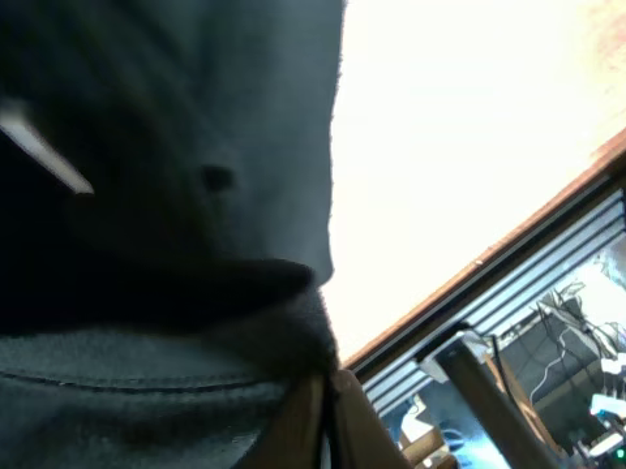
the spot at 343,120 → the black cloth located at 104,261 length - 0.107 m
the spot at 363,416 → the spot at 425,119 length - 0.155 m
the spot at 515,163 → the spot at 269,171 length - 0.148 m
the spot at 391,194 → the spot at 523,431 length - 0.171 m
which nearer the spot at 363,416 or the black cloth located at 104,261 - the spot at 363,416
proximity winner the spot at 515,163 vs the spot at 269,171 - the spot at 269,171
